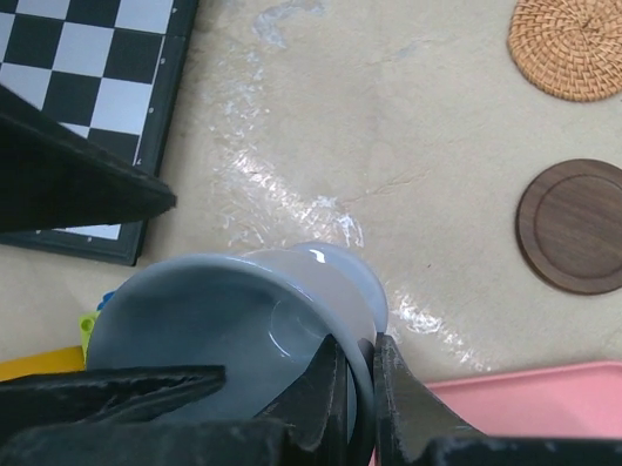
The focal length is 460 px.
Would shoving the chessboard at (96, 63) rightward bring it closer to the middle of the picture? yes
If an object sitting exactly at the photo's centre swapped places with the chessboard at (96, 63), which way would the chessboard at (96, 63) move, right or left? right
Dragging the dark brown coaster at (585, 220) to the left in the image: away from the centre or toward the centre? toward the centre
